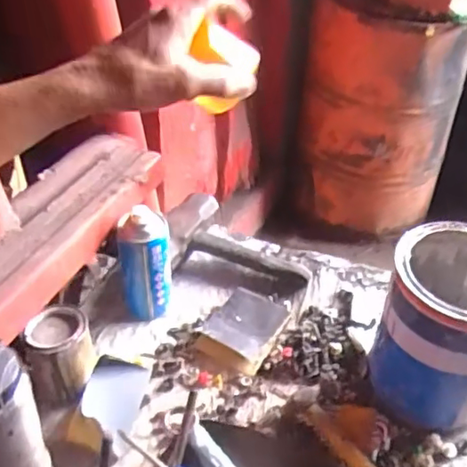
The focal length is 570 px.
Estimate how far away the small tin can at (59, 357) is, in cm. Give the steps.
Edges: (48, 307), (71, 404)
Physical size ≈ 12.5 cm
Size in the image = √((71 - 48)² + (404 - 307)²) = 100 px
Depth = focal length · physical size / size in the image = 570 · 12.5 / 100 = 71.2 cm
